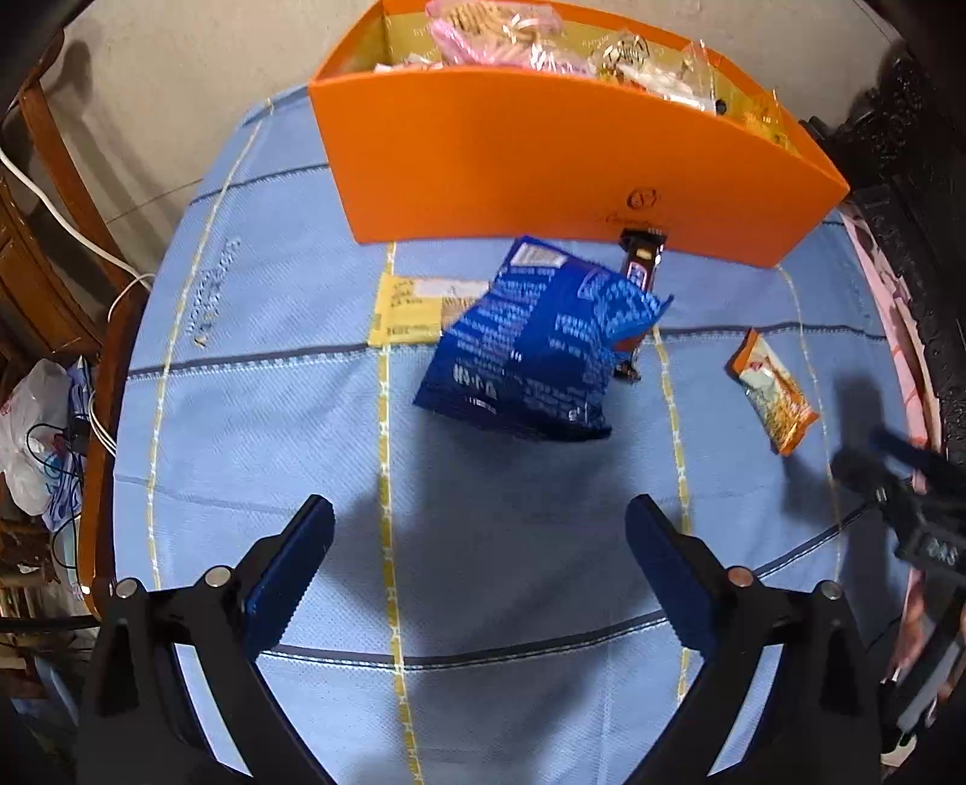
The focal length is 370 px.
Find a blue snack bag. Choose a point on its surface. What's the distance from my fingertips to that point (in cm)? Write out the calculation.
Where the fingertips would meet: at (477, 495), depth ~ 13.1 cm
Blue snack bag: at (537, 344), depth ~ 14.5 cm
Ahead = object depth - fingertip depth = 14.5 - 13.1 = 1.4 cm
Right of the fingertips ~ 2.3 cm
Down from the fingertips ~ -5.6 cm
Distance = sqrt(ahead**2 + right**2 + down**2) = sqrt(1.4**2 + 2.3**2 + (-5.6)**2) = 6.2 cm
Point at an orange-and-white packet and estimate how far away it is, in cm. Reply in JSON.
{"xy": [772, 392], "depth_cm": 17.2}
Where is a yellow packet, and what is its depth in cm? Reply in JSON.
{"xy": [411, 308], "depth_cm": 18.8}
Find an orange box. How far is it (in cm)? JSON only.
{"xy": [543, 163], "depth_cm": 16.1}
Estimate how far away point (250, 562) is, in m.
0.07
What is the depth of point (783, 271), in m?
0.22
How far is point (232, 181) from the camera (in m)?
0.23
